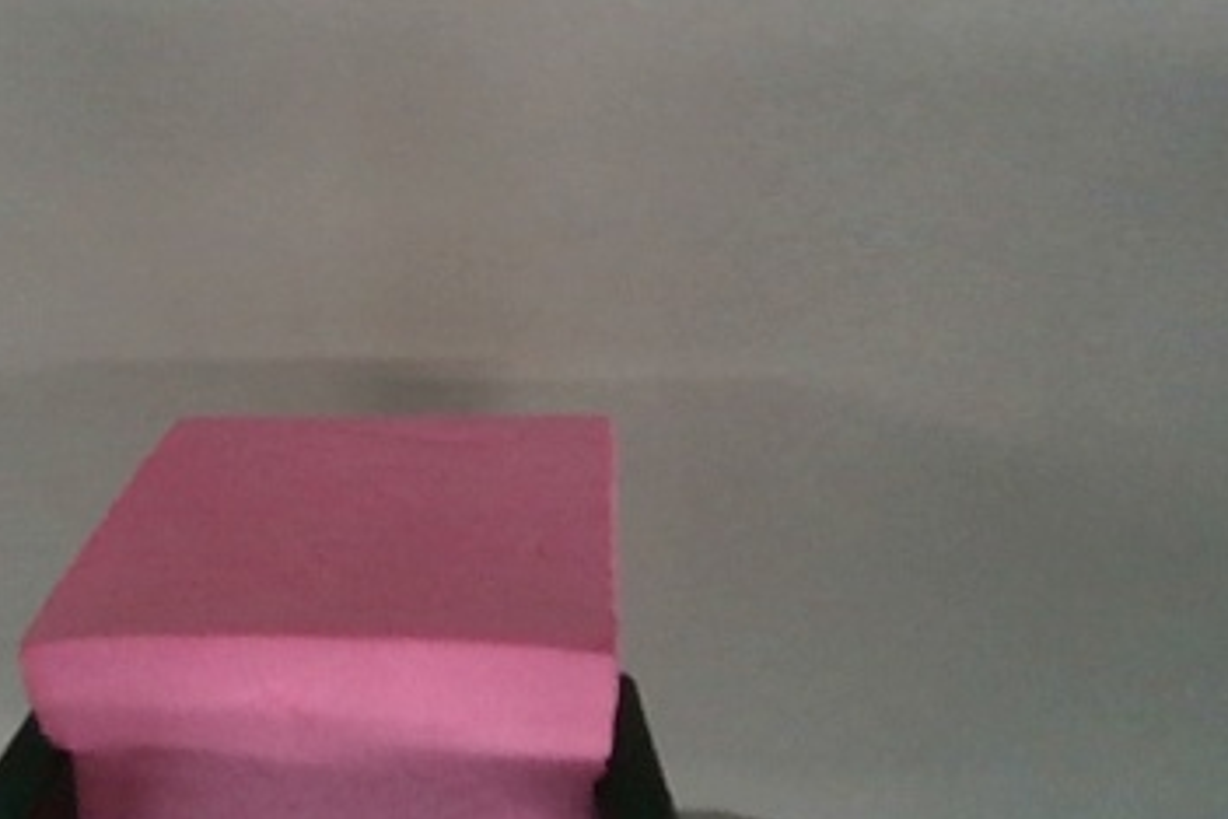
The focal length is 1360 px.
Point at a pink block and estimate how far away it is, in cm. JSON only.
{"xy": [320, 666], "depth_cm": 13.4}
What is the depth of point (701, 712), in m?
0.240
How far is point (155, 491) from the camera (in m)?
0.166
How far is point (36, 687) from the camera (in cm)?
13.7
